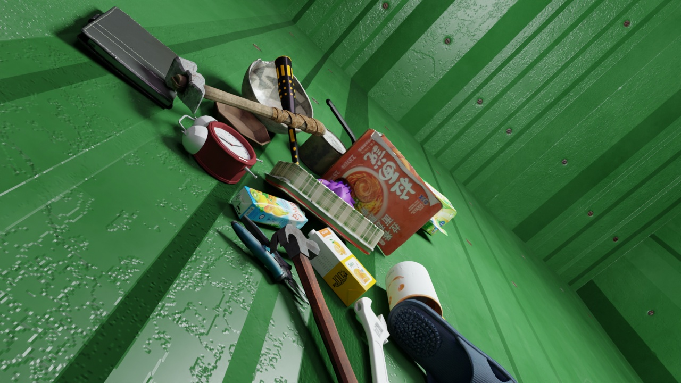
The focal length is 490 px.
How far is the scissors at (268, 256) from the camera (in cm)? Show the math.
Opposite edges: (235, 221), (306, 303)
True size across the view ≈ 14.4 cm
Apparent size = sqrt((306 - 235)^2 + (303 - 221)^2) = 108 px
Depth = focal length * true size / apparent size = 490 * 14.4 / 108 = 65.3 cm
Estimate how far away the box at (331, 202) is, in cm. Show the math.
Opposite edges: (273, 166), (378, 242)
True size across the view ≈ 22.1 cm
Apparent size = sqrt((378 - 273)^2 + (242 - 166)^2) = 130 px
Depth = focal length * true size / apparent size = 490 * 22.1 / 130 = 83.3 cm
